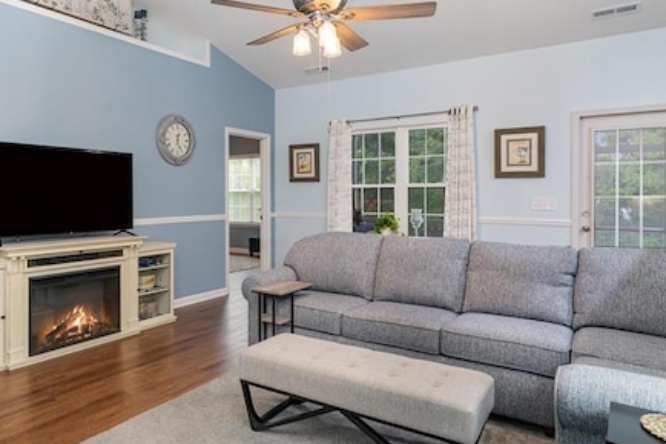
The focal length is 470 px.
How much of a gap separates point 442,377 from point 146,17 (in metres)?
4.66

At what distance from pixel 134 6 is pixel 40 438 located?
14.1 ft

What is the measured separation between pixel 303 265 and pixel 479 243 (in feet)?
4.47

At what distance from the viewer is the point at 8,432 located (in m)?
2.40

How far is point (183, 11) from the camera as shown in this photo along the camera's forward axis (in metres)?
4.85

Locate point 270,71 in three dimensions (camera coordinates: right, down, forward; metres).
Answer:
(-0.84, -2.01, 6.14)

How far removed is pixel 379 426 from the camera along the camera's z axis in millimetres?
2717

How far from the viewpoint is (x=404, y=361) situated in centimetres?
248

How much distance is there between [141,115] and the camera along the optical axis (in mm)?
4692

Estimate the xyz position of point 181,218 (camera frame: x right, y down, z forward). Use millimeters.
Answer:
(-1744, -40, 5238)

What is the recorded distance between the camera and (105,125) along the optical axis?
433 centimetres

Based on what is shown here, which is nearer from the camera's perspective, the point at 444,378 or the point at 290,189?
the point at 444,378

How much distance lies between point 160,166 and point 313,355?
129 inches

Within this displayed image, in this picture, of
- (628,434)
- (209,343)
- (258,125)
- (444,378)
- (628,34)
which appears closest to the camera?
(628,434)

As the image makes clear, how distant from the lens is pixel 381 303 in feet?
11.6

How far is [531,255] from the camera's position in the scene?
3.30 m

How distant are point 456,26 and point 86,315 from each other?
4.48 metres

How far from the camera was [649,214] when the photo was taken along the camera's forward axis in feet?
16.4

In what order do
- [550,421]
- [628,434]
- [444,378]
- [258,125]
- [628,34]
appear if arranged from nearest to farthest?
[628,434]
[444,378]
[550,421]
[628,34]
[258,125]

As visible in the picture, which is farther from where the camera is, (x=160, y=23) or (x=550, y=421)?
(x=160, y=23)

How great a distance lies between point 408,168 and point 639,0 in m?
2.71

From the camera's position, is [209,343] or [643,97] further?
[643,97]

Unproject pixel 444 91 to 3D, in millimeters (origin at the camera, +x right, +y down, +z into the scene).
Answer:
(1275, -1546, 5691)
